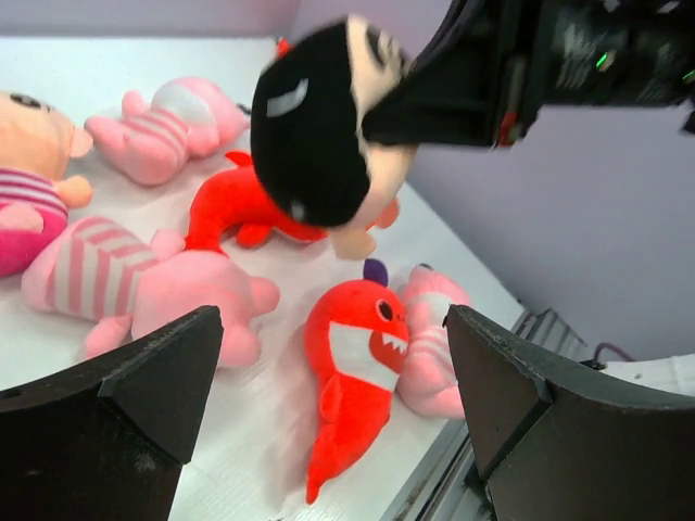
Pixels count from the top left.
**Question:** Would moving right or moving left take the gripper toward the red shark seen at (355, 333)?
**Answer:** right

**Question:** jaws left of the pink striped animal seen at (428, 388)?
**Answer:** yep

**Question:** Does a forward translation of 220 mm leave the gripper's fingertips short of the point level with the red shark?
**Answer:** nope

